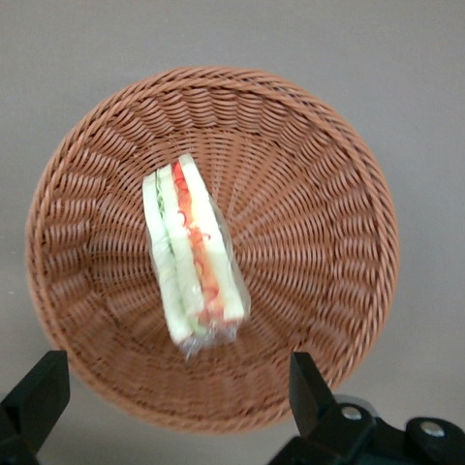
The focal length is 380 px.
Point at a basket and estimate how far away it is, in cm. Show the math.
Location: (324, 174)
Opposite edges: (56, 346), (368, 150)
Span in the image = sqrt((368 - 56)**2 + (346 - 150)**2) = 368 px
True span ~ 28.9 cm
Depth = focal length * true span / span in the image = 380 * 28.9 / 368 = 29.8 cm
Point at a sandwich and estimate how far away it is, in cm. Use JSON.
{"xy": [191, 252], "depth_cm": 24.5}
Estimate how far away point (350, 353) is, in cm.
29.8
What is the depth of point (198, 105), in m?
0.296
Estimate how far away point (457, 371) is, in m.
0.360
